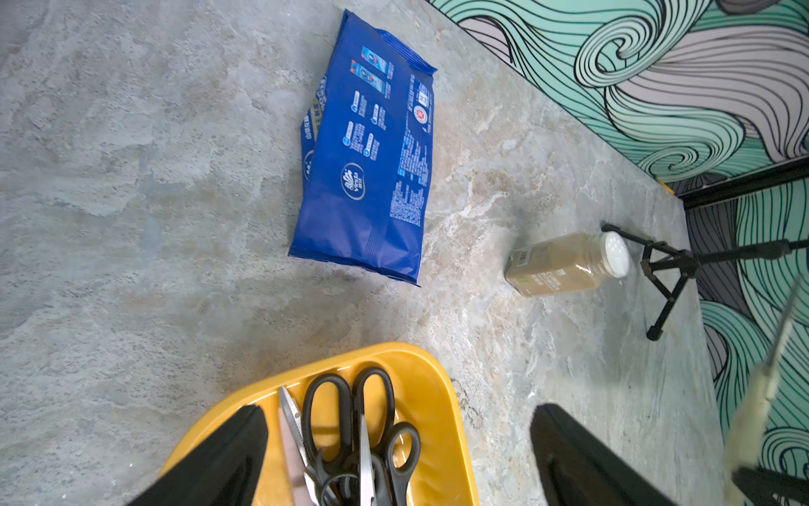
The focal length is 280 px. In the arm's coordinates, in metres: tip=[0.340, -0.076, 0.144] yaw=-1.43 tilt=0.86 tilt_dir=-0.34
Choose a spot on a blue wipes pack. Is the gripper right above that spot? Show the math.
Blue wipes pack: at (366, 129)
Going straight down, the gripper lands at: (317, 379)
Offset right in the picture ≈ 0.021 m
Offset up in the picture ≈ 0.180 m
Picture right, in the arm's axes = (cos(yaw), sin(yaw)) = (cos(-1.43), sin(-1.43)) = (0.140, -0.990)
Picture up, in the arm's axes = (-sin(yaw), cos(yaw)) = (0.990, 0.140)
Move = offset right * picture right + offset up * picture up = 0.021 * (0.140, -0.990) + 0.180 * (0.990, 0.140) = (0.181, 0.004) m
Target = tip + move = (0.340, -0.076) + (0.181, 0.004) = (0.521, -0.072) m
Length of the move = sqrt(0.181^2 + 0.004^2) = 0.181 m
Lined up (within 0.02 m)? 0.181 >= 0.02, so no
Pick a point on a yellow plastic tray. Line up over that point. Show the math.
Yellow plastic tray: at (442, 482)
Going straight down, the gripper lands at: (317, 379)
Offset right in the picture ≈ 0.089 m
Offset up in the picture ≈ -0.068 m
Picture right, in the arm's axes = (cos(yaw), sin(yaw)) = (cos(-1.43), sin(-1.43)) = (0.140, -0.990)
Picture up, in the arm's axes = (-sin(yaw), cos(yaw)) = (0.990, 0.140)
Move = offset right * picture right + offset up * picture up = 0.089 * (0.140, -0.990) + (-0.068) * (0.990, 0.140) = (-0.055, -0.098) m
Target = tip + move = (0.340, -0.076) + (-0.055, -0.098) = (0.285, -0.174) m
Length of the move = sqrt((-0.055)^2 + (-0.098)^2) = 0.112 m
Lined up to begin with (within 0.02 m)? 0.112 >= 0.02, so no
